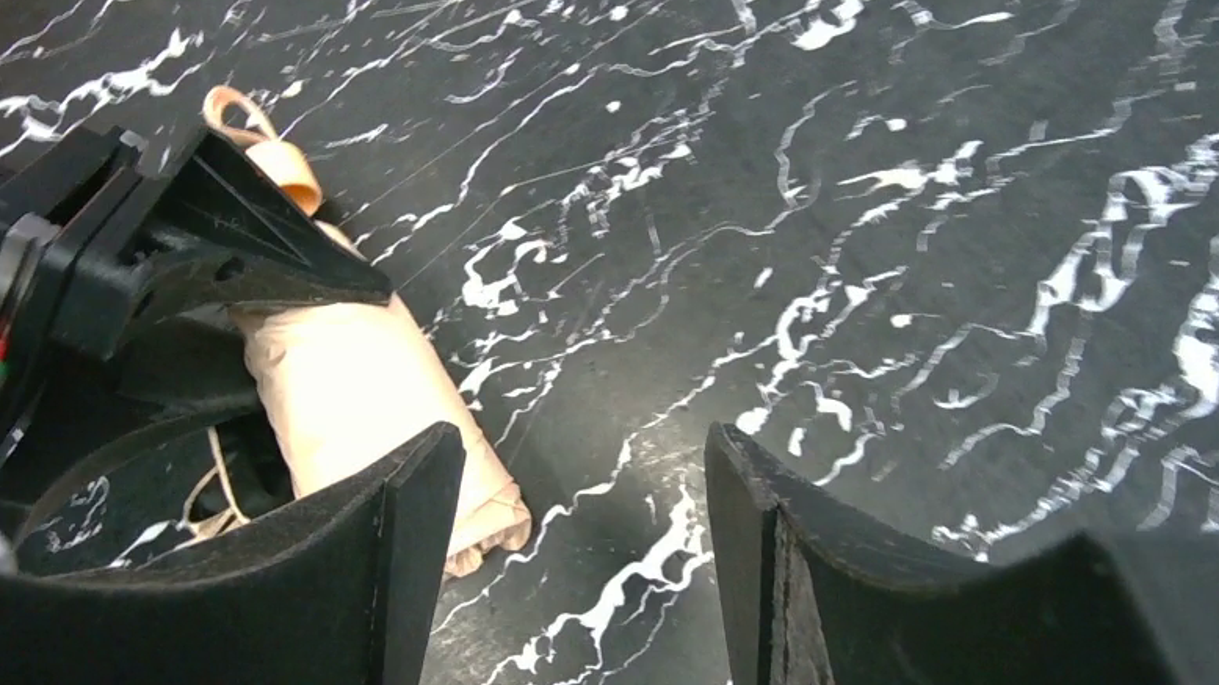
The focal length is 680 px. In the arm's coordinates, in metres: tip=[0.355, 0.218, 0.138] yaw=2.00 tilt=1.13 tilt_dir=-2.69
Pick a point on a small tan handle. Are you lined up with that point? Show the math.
Small tan handle: pixel (289, 162)
Going straight down, the gripper lands at: (600, 481)
Gap right in the picture ≈ -0.123 m
Gap up in the picture ≈ 0.122 m
Picture right, in the arm's axes = (cos(yaw), sin(yaw)) = (cos(2.00), sin(2.00)) = (-0.416, 0.909)
Picture up, in the arm's axes = (-sin(yaw), cos(yaw)) = (-0.909, -0.416)
Move = gap right × picture right + gap up × picture up = -0.123 × (-0.416, 0.909) + 0.122 × (-0.909, -0.416) = (-0.060, -0.163) m
New position = tip + move = (0.355, 0.218) + (-0.060, -0.163) = (0.295, 0.055) m
Distance to move = √((-0.060)² + (-0.163)²) = 0.174 m
Lined up (within 0.02 m)? 0.174 ≥ 0.02, so no
